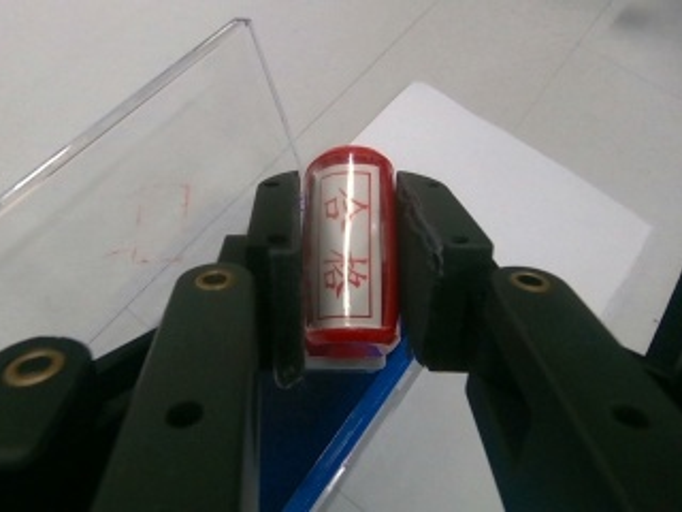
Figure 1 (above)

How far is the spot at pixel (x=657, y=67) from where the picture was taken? It's 12.1 inches away.
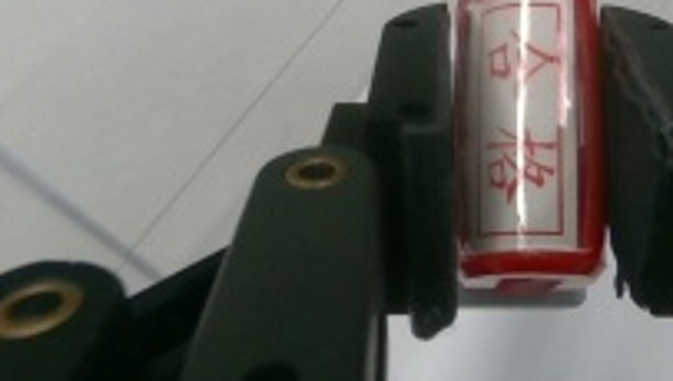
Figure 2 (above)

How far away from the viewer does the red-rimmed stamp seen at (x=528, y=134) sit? Somewhere near 3.9 inches.
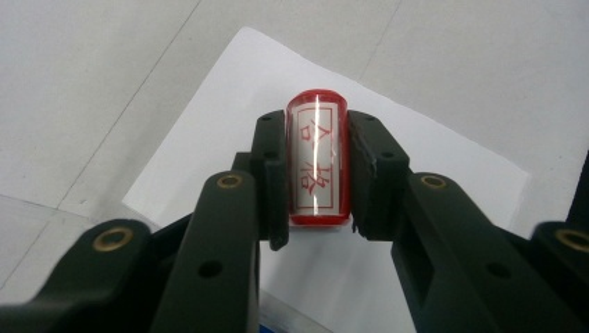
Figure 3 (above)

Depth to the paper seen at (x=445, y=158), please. Depth: 5.4 inches.
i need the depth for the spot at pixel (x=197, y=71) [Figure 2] I'd say 9.0 inches.
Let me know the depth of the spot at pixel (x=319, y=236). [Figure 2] Roughly 2.8 inches.
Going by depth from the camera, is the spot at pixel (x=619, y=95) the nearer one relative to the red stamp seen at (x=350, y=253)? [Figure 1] Nope
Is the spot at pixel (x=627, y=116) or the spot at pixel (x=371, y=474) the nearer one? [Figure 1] The spot at pixel (x=371, y=474) is closer.
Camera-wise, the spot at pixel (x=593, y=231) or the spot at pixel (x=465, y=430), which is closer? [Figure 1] Pretty sure it's the spot at pixel (x=465, y=430).
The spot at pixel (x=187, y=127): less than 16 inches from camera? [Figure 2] Yep
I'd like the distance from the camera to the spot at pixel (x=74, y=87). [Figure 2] It's roughly 9.1 inches from the lens.
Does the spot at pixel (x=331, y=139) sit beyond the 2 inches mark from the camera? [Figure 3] Yep
